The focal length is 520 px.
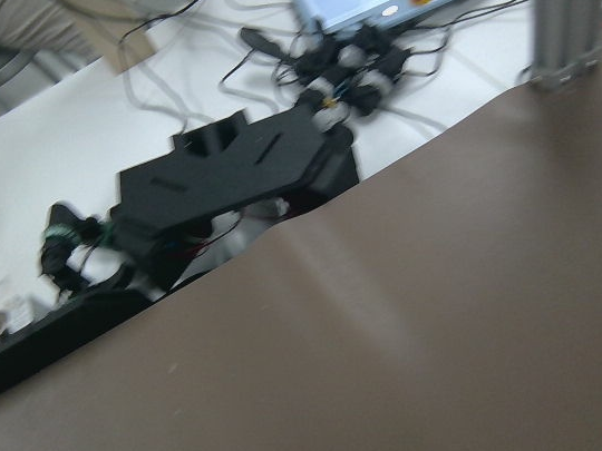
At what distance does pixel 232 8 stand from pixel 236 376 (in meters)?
0.80

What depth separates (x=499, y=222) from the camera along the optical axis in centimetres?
46.5

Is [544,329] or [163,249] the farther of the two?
[163,249]

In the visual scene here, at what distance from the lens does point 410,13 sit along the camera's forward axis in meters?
0.79

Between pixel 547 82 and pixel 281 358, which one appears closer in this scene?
pixel 281 358

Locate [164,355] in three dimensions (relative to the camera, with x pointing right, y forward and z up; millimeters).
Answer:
(-130, 490, -124)

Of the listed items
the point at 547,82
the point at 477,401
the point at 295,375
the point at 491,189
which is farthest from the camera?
the point at 547,82

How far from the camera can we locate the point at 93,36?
904 mm

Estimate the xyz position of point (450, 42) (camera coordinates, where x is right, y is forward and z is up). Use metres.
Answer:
(0.223, 0.777, 0.273)

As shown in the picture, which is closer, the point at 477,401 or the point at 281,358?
the point at 477,401

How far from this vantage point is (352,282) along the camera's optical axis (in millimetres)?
475

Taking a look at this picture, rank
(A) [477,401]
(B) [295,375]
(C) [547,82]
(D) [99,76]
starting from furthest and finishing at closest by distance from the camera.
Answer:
(D) [99,76], (C) [547,82], (B) [295,375], (A) [477,401]

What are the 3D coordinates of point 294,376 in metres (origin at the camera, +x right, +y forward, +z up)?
(-0.005, 0.442, -0.129)

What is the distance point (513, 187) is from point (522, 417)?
20.5 centimetres

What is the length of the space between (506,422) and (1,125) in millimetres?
1050

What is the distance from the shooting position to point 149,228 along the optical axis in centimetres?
54.1

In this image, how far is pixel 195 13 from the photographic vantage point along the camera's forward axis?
3.424ft

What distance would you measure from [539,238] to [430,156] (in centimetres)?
13.5

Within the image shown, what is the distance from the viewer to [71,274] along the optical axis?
0.68 meters

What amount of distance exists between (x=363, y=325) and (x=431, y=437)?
0.10 m

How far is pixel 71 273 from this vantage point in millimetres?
678

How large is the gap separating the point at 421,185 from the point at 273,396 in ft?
0.80

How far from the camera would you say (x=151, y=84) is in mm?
954
